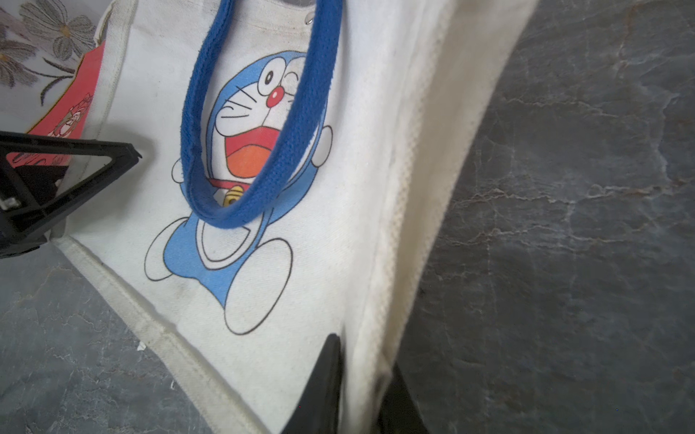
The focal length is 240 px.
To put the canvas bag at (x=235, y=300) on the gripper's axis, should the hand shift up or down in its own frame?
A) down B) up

A) down

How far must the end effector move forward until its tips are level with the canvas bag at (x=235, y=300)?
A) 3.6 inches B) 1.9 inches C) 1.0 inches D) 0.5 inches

B) 1.9 inches

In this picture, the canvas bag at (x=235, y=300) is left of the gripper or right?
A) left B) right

A) left

